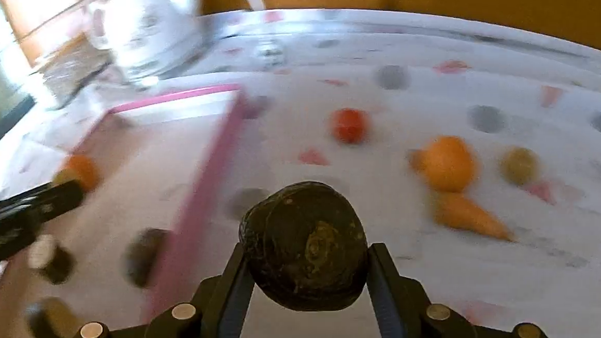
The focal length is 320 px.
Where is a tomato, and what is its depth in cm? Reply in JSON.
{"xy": [349, 125], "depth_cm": 24.4}
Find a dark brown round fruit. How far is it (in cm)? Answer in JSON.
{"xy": [303, 244], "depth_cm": 10.4}
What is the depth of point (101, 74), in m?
0.54
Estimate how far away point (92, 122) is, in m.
0.38
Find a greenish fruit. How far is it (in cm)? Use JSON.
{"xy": [519, 165], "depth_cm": 19.4}
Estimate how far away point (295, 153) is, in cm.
25.3
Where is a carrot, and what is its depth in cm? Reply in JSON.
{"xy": [469, 215], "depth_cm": 17.7}
